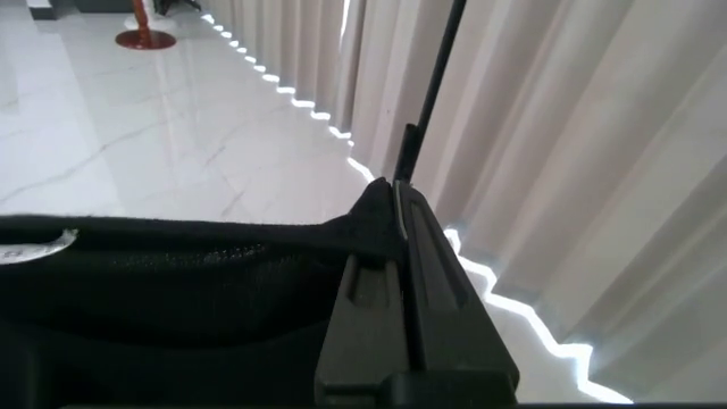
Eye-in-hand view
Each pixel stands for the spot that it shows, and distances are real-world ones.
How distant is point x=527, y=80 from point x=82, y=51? 2.69 meters.
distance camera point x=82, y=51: 2.34 meters.
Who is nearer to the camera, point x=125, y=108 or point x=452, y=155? Point x=452, y=155.
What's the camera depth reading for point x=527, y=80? 1.04 meters.
